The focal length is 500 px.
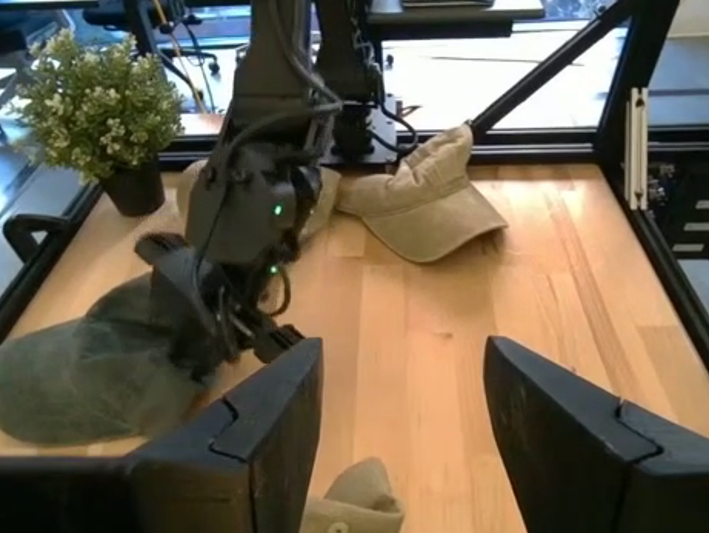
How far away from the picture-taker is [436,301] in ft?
1.801

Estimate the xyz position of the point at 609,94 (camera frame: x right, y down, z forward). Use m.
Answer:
(0.344, -0.231, 0.666)

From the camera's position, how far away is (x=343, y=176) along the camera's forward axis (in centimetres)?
71.8

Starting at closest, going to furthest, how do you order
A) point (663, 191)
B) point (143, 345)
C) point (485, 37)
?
point (143, 345), point (663, 191), point (485, 37)

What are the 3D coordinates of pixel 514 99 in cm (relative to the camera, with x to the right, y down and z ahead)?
(21.4, -22.3, 66.7)

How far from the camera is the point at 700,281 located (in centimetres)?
167.7

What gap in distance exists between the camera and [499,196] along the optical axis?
67.7cm

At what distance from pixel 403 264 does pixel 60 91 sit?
0.424 m

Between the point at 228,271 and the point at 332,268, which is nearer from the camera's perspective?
the point at 228,271

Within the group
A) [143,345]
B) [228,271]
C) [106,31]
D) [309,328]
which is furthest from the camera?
[106,31]

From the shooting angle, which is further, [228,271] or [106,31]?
[106,31]

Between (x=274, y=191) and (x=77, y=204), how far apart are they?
487 millimetres

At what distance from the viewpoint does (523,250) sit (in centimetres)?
59.9

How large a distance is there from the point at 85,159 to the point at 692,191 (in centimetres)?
82.5

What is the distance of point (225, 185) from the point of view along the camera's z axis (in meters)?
0.334

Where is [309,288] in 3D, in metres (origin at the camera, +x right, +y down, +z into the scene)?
(-0.051, 0.026, 0.574)

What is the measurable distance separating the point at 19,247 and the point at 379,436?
54.1 centimetres

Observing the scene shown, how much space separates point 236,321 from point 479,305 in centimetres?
27.0

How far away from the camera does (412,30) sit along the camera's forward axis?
105.6 cm

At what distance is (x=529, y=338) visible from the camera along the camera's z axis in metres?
0.505

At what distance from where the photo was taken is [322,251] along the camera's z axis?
617 millimetres

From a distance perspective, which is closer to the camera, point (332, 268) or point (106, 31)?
point (332, 268)

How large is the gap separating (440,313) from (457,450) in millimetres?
155
